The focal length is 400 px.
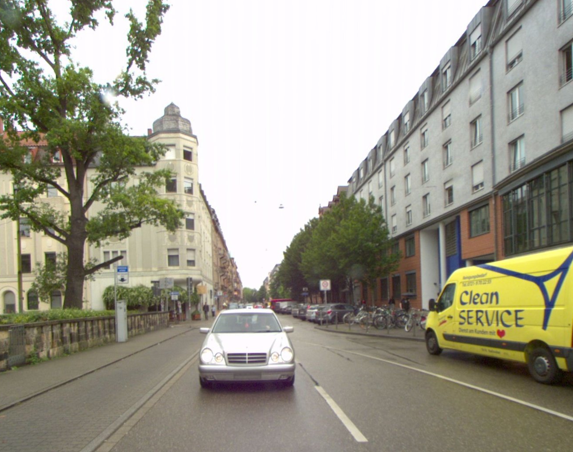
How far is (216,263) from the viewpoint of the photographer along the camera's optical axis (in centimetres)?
6656

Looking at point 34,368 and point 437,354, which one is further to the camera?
point 437,354

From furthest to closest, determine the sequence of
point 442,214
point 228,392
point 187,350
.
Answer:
point 442,214 → point 187,350 → point 228,392

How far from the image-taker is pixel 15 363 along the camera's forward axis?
908cm

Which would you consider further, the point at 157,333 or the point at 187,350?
the point at 157,333

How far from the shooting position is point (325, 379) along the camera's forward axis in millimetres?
8379

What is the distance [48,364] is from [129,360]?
7.35ft

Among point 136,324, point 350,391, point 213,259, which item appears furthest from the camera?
point 213,259

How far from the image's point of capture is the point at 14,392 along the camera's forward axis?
22.4 ft

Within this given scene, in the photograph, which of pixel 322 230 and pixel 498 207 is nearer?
pixel 498 207

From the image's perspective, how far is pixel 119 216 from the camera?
2306cm

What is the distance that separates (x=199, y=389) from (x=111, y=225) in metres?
19.4

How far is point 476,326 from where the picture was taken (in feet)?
30.6

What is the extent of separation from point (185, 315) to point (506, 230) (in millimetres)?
28223

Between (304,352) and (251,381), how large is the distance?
693cm

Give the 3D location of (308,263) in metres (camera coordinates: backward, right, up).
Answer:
(-49.35, 2.59, -4.73)

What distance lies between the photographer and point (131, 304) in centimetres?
3709

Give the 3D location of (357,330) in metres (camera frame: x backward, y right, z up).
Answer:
(-21.26, 3.79, -5.62)

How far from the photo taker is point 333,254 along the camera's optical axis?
123 feet

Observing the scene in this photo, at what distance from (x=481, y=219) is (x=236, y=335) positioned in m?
23.0

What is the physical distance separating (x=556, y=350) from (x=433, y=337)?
183 inches

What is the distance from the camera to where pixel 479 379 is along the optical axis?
8817mm

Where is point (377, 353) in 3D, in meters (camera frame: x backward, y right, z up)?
(-12.55, 2.90, -4.10)
